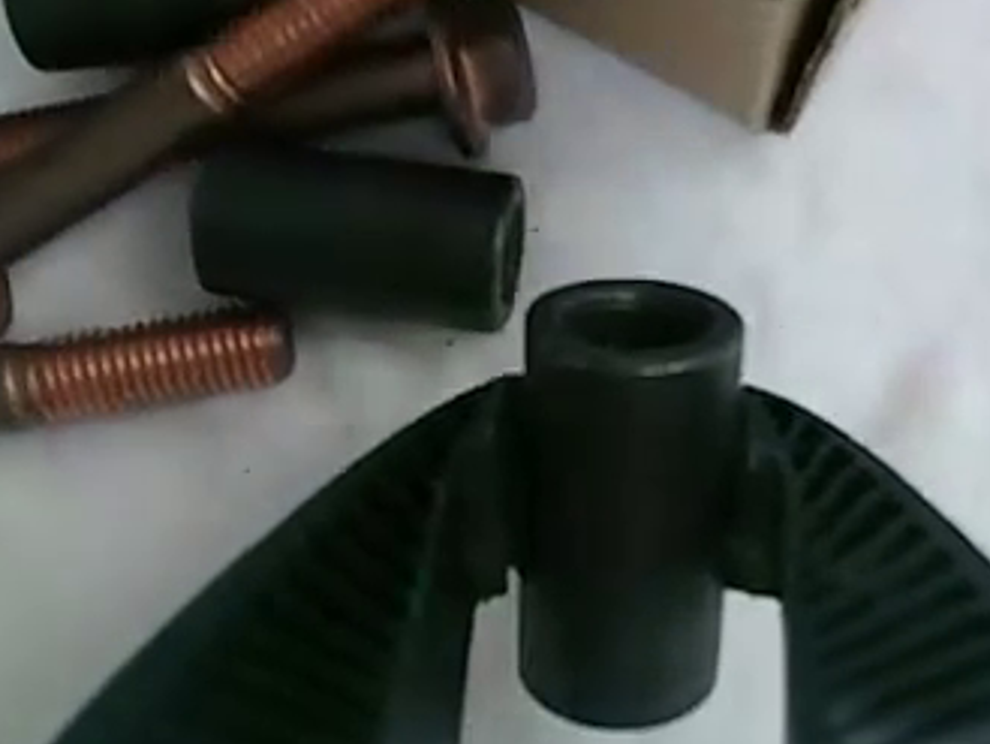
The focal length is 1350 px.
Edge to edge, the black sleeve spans 2 cm.
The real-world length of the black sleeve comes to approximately 4 cm.
